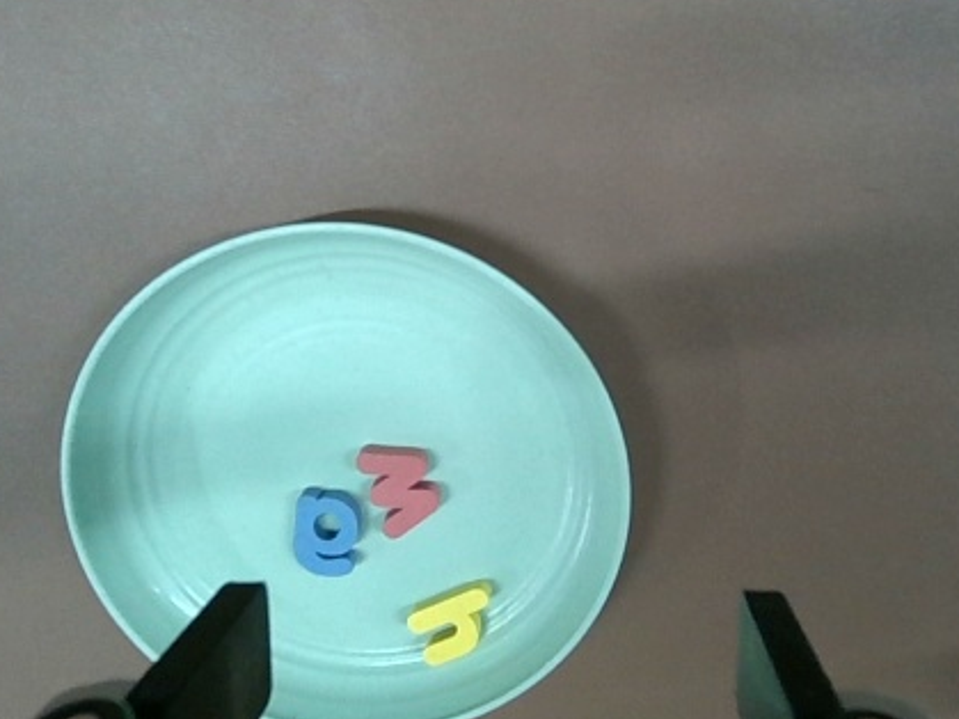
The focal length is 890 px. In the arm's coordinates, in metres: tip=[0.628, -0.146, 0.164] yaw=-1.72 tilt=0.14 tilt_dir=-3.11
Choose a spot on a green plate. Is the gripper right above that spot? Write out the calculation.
Green plate: at (163, 408)
Spot straight below the gripper: (520, 376)
Gap right in the picture ≈ -0.130 m
Gap up in the picture ≈ -0.008 m
Picture right, in the arm's axes = (cos(yaw), sin(yaw)) = (cos(-1.72), sin(-1.72)) = (-0.149, -0.989)
Picture up, in the arm's axes = (-sin(yaw), cos(yaw)) = (0.989, -0.149)
Move = gap right · picture right + gap up · picture up = -0.130 · (-0.149, -0.989) + (-0.008) · (0.989, -0.149) = (0.011, 0.130) m
New position = tip + move = (0.628, -0.146) + (0.011, 0.130) = (0.639, -0.016) m
Distance to move = √(0.011² + 0.130²) = 0.130 m
Lined up (within 0.02 m)? 0.130 ≥ 0.02, so no
